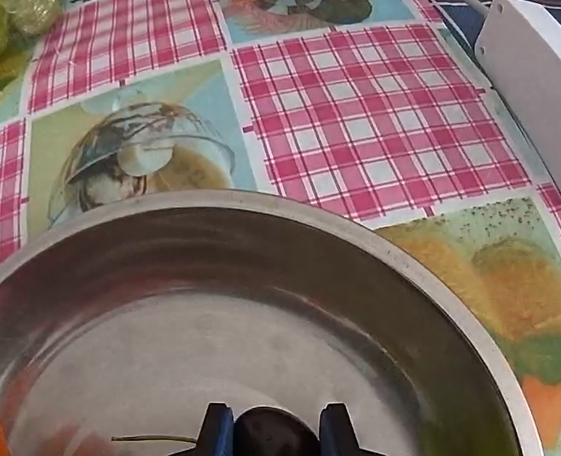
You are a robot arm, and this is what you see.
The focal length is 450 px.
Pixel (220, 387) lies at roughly 15.4 centimetres from the camera.
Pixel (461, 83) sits 22.6 centimetres from the camera.
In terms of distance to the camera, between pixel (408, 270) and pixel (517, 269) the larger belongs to pixel (517, 269).
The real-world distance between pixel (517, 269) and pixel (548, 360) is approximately 4.1 centimetres.
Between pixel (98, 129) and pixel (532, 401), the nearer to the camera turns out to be pixel (532, 401).
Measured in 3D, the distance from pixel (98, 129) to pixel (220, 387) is 15.1 centimetres.
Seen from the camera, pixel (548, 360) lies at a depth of 15.2 centimetres.
